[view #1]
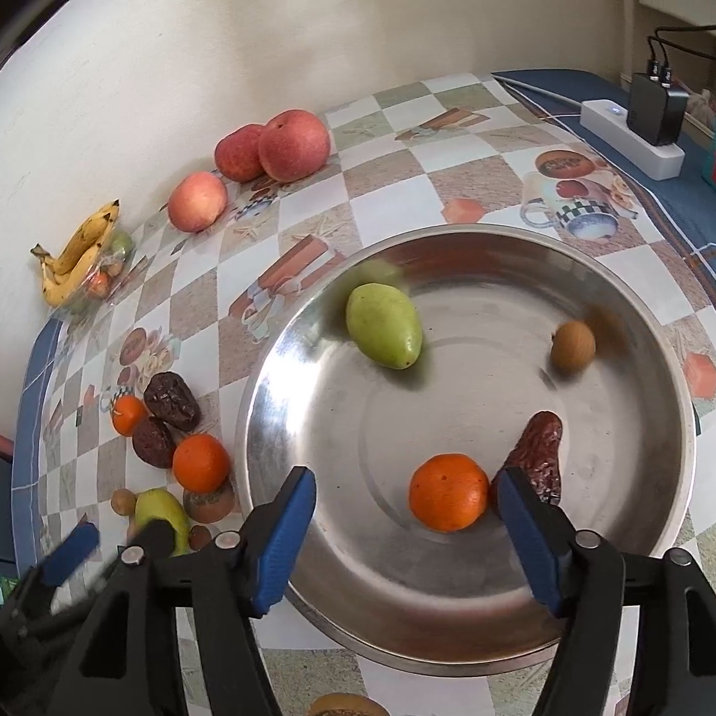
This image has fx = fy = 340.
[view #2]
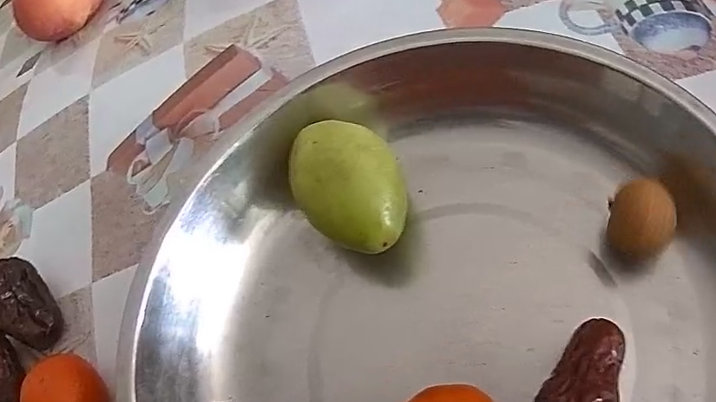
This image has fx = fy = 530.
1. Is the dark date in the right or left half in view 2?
right
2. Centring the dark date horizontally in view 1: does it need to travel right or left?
left
